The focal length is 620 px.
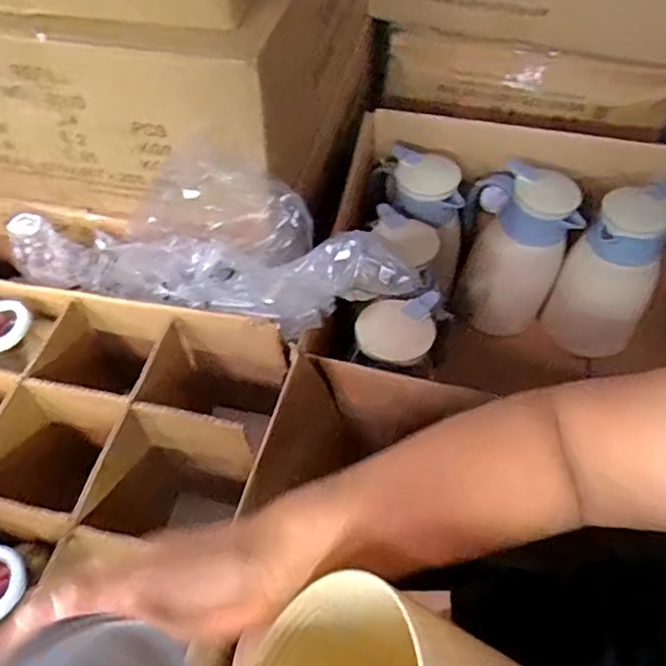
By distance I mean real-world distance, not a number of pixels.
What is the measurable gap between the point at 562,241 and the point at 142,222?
0.569 meters

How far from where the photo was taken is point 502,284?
0.973m

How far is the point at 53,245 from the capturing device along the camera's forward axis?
680 millimetres

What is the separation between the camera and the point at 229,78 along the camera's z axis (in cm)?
53.0

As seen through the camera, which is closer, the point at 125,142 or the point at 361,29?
the point at 125,142

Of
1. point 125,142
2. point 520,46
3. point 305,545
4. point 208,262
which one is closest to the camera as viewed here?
point 305,545

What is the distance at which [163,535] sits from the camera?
1.028 feet

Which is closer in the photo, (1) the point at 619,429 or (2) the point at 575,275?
(1) the point at 619,429

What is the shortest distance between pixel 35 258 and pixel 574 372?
0.827 meters

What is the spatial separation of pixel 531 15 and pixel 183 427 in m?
0.829

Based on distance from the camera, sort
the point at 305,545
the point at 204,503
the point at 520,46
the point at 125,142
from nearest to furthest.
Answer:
the point at 305,545 < the point at 125,142 < the point at 204,503 < the point at 520,46

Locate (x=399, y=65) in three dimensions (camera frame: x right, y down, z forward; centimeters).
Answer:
(11.1, -45.0, 105.1)

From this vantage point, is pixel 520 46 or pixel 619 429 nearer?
pixel 619 429

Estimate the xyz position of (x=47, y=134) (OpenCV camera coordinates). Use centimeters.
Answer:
(-29.7, -20.6, 62.7)

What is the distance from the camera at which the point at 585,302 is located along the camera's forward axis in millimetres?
953

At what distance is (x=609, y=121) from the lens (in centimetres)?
101.5

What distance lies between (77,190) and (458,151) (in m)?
0.557

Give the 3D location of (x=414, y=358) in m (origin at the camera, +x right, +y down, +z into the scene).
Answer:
(0.088, 0.028, 0.692)

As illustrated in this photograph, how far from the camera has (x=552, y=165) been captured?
3.061 ft

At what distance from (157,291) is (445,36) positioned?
683 mm

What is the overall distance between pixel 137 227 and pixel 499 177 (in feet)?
1.787

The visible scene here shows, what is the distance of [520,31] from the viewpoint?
98.2 centimetres

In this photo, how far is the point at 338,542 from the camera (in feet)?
1.093
